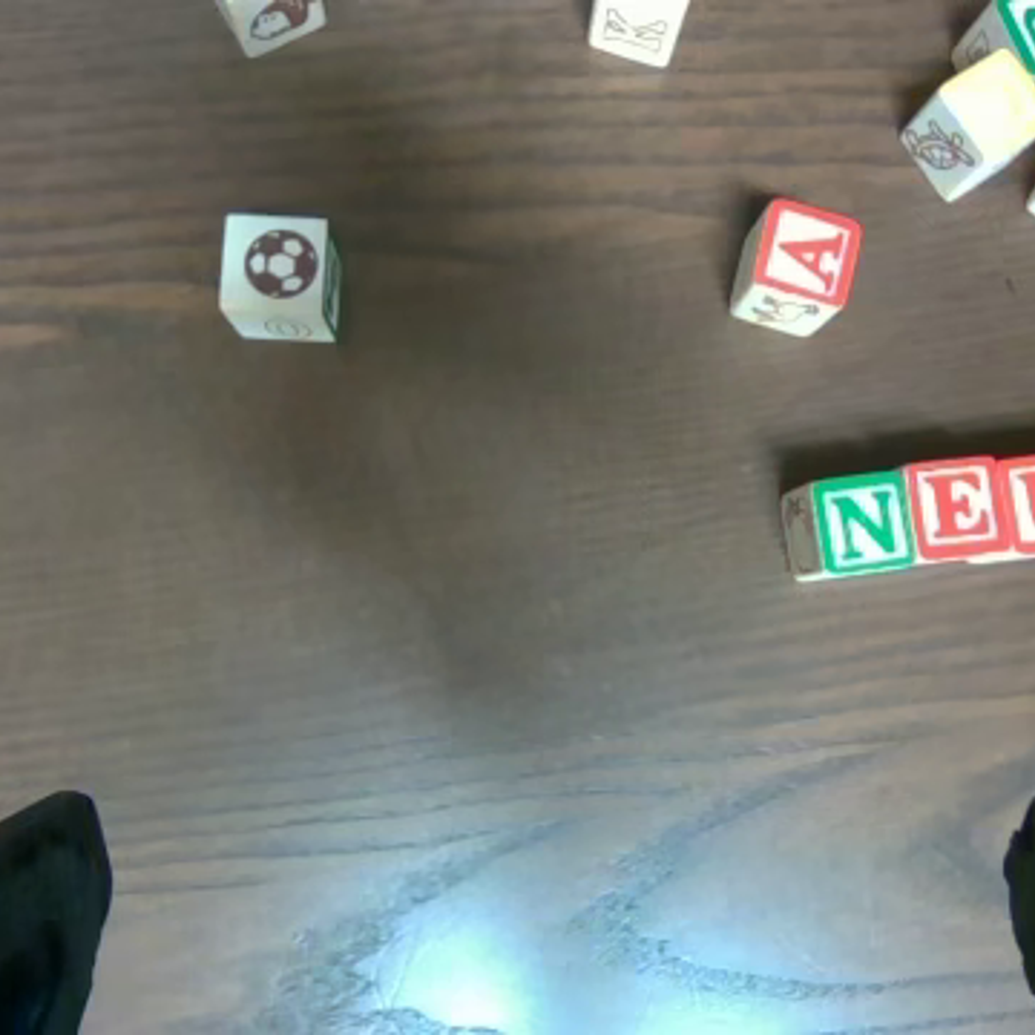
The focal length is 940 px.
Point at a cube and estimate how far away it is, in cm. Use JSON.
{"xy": [277, 291], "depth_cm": 27.6}
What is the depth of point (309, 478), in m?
0.303
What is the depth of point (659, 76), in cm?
32.9
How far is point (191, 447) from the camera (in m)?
0.301
